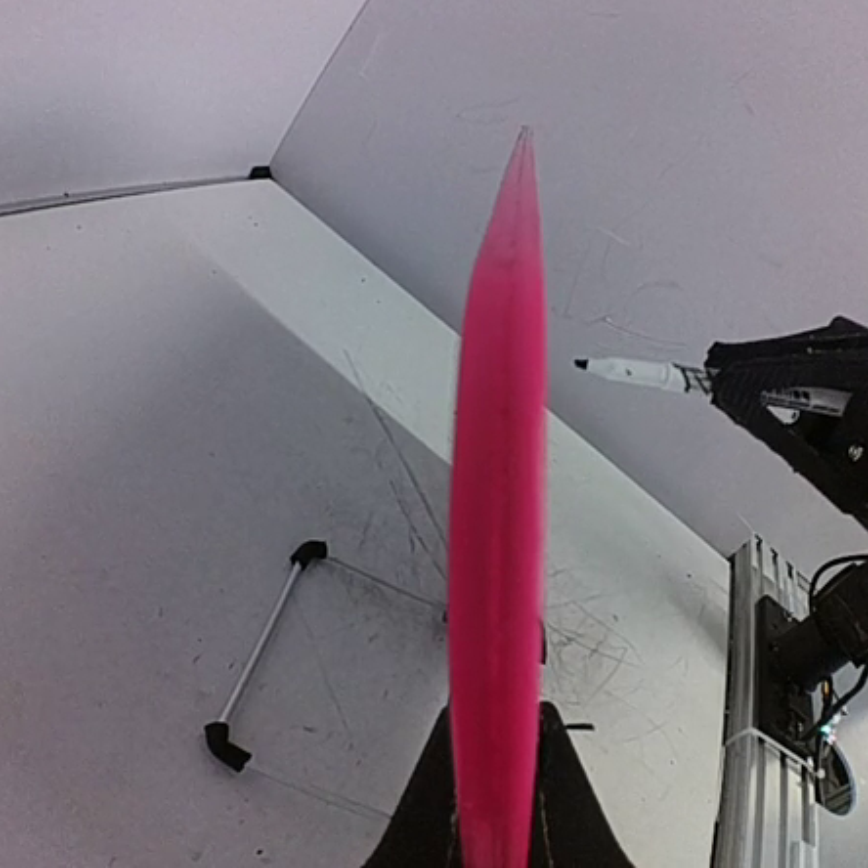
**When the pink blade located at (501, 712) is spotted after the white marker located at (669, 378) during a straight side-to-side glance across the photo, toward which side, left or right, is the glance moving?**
left

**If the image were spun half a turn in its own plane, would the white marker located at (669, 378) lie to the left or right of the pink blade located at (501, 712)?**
left

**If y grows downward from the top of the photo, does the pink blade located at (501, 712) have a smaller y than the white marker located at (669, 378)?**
no

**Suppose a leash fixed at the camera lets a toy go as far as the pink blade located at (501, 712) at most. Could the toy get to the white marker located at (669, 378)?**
no

